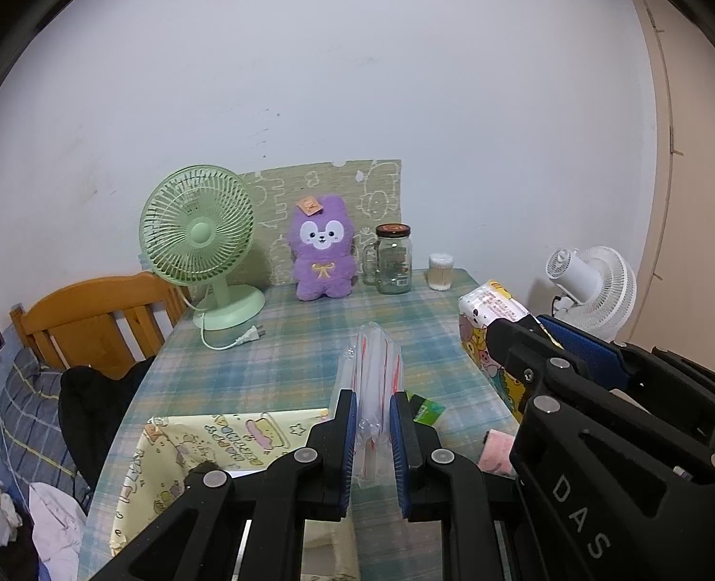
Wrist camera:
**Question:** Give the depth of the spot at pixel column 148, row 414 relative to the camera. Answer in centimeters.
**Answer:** Roughly 34.3 cm

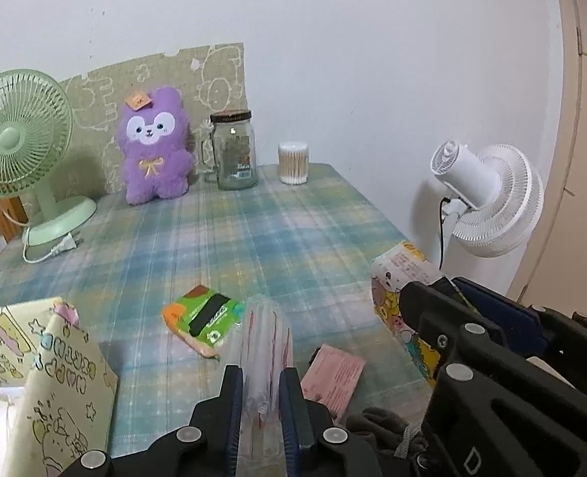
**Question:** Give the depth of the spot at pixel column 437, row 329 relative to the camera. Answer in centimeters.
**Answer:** Roughly 9.6 cm

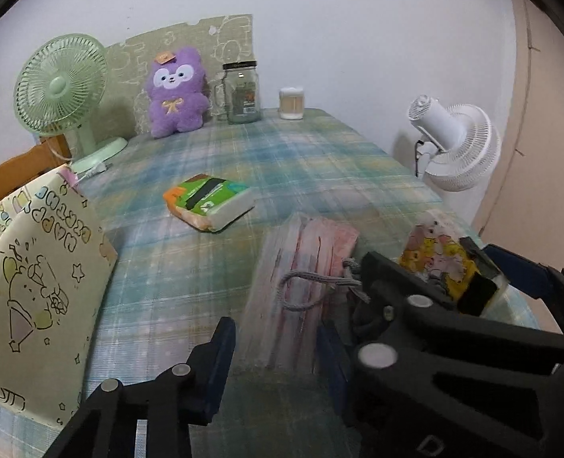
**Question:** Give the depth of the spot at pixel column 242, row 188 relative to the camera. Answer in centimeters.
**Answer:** Roughly 21.1 cm

